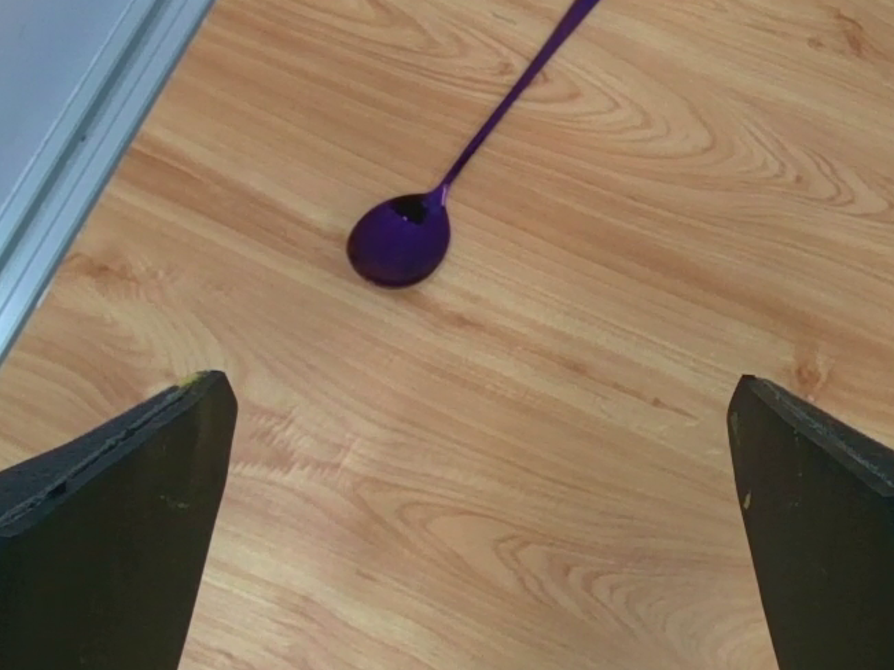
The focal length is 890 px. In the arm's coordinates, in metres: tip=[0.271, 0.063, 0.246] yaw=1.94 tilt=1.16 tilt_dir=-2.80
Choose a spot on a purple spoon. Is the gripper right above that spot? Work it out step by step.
Purple spoon: pixel (396, 246)
Going straight down, the gripper lands at: (443, 484)
Offset right in the picture ≈ -0.023 m
Offset up in the picture ≈ 0.096 m
Picture right, in the arm's axes = (cos(yaw), sin(yaw)) = (cos(1.94), sin(1.94)) = (-0.361, 0.933)
Picture up, in the arm's axes = (-sin(yaw), cos(yaw)) = (-0.933, -0.361)
Move = offset right × picture right + offset up × picture up = -0.023 × (-0.361, 0.933) + 0.096 × (-0.933, -0.361) = (-0.081, -0.056) m
New position = tip + move = (0.271, 0.063) + (-0.081, -0.056) = (0.190, 0.007) m
Length of the move = √((-0.081)² + (-0.056)²) = 0.098 m
Lined up (within 0.02 m)? 0.098 ≥ 0.02, so no
